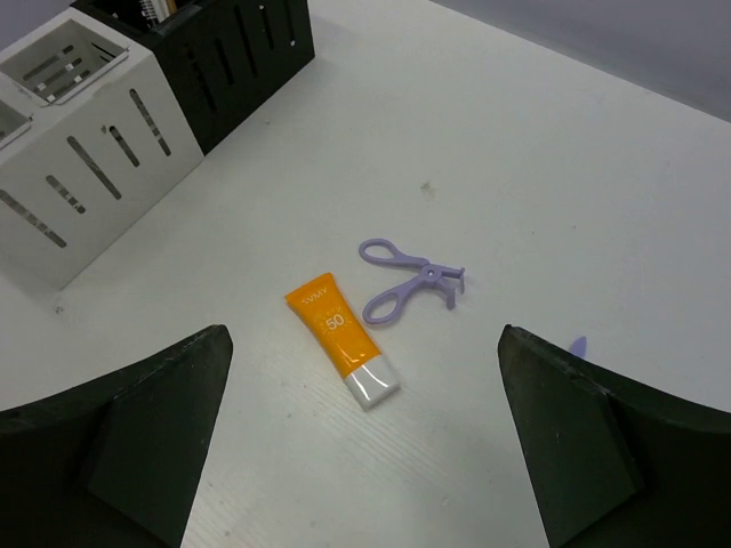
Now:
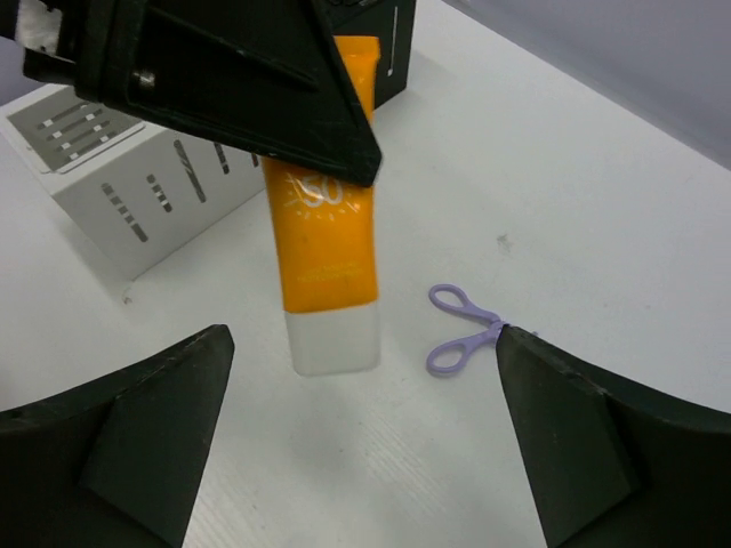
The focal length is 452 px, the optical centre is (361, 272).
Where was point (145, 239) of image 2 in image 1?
[64, 244]
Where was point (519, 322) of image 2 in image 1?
[447, 262]
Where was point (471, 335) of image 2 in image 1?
[402, 282]
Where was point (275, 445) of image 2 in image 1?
[224, 422]
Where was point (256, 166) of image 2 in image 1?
[169, 154]
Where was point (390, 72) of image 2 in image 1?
[293, 43]
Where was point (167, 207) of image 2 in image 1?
[80, 209]
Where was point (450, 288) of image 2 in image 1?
[380, 242]
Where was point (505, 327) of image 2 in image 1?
on the gripper
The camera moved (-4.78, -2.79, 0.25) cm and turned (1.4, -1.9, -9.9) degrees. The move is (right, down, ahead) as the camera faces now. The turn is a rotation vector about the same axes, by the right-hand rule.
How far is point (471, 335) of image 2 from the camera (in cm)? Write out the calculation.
Match in image 1: (402, 282)
Lens distortion: small
Without the rotation = (402, 282) rotated by (-1.4, 1.9, 9.9) degrees = (414, 301)
Parallax in x = 414 - 471 = -57 px
Pixels from centre = 414 - 361 = 53 px
Depth = (focal length * move right - pixels from centre * move ahead) / parallax = (452 * (-4.78) - 53 * 0.25) / (-57) = (-2160.56 - 13.25) / (-57) = -2173.81 / (-57) = 38.1 cm
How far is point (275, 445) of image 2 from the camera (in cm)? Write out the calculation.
Match in image 1: (224, 422)
Lens distortion: small
Without the rotation = (224, 422) rotated by (-1.4, 1.9, 9.9) degrees = (215, 408)
Parallax in x = 215 - 275 = -60 px
Pixels from centre = 215 - 361 = -146 px
Depth = (focal length * move right - pixels from centre * move ahead) / parallax = (452 * (-4.78) - (-146) * 0.25) / (-60) = (-2160.56 - (-36.5)) / (-60) = -2124.06 / (-60) = 35.4 cm
